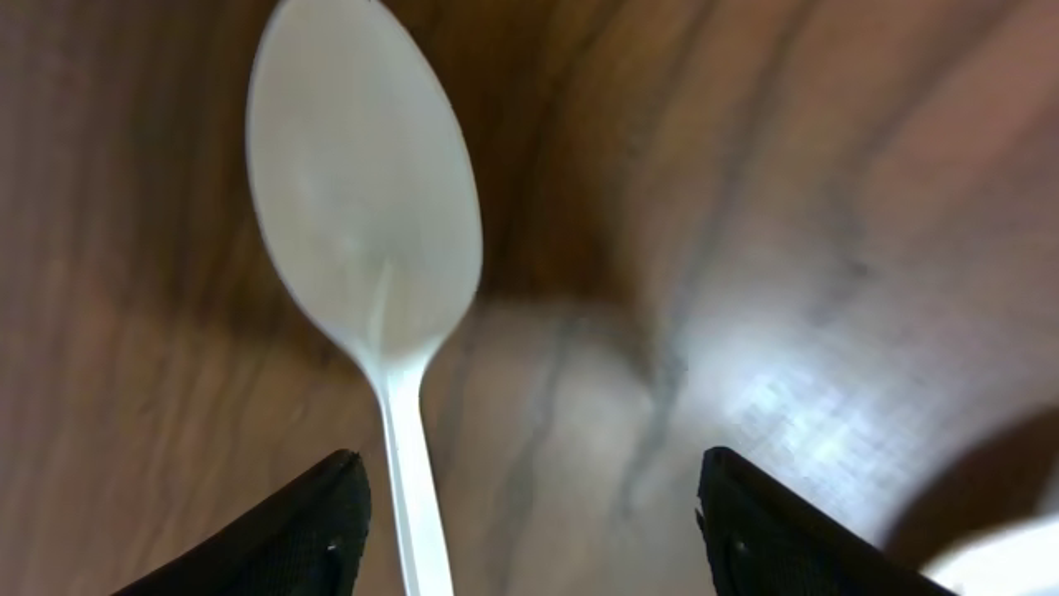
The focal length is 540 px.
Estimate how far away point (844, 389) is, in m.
0.11
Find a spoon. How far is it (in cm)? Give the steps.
Position in the image: (361, 181)
Edge pixels: (302, 309), (479, 277)
Apparent size = √((479 − 302)² + (309 − 277)²) = 180 px
Physical size ≈ 3.4 cm
Distance from the camera = focal length × physical size ÷ apparent size = 540 × 3.4 ÷ 180 = 10.2 cm
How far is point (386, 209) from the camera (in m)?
0.10
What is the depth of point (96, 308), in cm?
10.9
